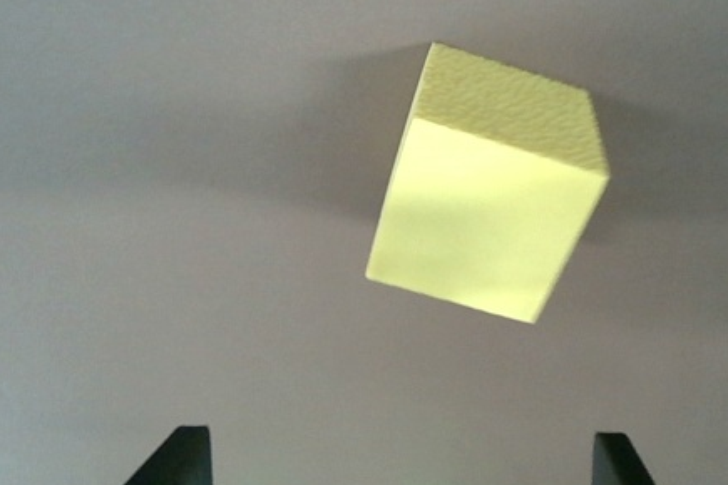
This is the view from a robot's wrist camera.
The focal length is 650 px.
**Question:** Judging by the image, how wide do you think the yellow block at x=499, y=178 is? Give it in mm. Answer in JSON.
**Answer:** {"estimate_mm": 60}

